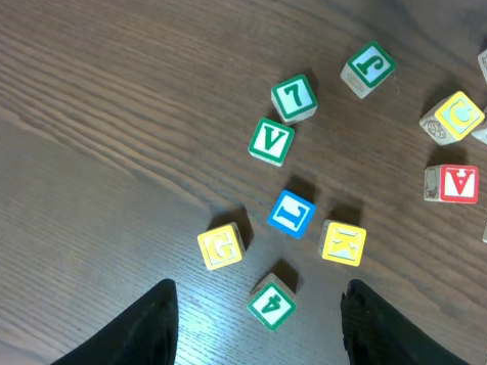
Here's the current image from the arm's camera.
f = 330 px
* **the blue cube offset from the jaw tips along pointing direction:** 0.156m.
* **the yellow block at pixel (221, 245) distance to camera:** 0.268m.
* **L/R of the yellow block at pixel (221, 245) w.r.t. gripper:** Left.
* **hand lateral shift for the blue cube:** 0.028m right.
